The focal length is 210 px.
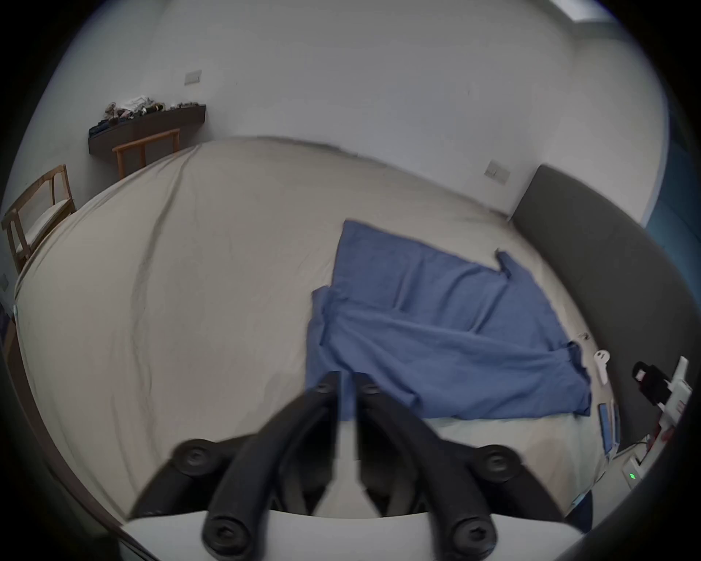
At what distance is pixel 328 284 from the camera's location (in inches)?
11.83

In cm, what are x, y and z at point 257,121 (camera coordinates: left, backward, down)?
(59.0, -97.1, -101.0)

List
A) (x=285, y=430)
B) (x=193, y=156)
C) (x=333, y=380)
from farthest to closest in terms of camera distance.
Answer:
(x=193, y=156) > (x=333, y=380) > (x=285, y=430)

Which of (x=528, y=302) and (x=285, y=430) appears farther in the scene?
(x=528, y=302)

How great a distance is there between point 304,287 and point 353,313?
7.7cm

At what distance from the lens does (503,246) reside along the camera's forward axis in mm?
664

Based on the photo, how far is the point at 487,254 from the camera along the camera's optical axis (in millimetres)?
548

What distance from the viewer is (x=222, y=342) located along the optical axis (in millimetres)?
196

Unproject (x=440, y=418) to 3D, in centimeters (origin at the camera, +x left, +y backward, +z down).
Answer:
(-10.2, -18.9, 15.6)

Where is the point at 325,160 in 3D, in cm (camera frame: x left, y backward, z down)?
(11.3, -83.6, -54.9)

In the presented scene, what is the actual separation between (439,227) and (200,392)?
656 millimetres

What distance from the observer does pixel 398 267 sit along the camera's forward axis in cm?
37.3

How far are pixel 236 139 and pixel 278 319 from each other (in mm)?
1305

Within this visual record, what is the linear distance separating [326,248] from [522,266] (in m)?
0.715

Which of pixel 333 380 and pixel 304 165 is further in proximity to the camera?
pixel 304 165

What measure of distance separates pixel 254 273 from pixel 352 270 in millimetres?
151

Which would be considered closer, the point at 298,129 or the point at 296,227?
the point at 296,227

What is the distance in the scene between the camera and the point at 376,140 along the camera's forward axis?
1.017 m

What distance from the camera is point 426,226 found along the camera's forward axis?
1.808ft

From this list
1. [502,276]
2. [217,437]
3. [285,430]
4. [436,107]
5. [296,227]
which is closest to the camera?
[285,430]

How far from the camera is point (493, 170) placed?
988 millimetres

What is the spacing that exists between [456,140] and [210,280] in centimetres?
134.2

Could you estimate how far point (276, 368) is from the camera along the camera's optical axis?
0.196 meters
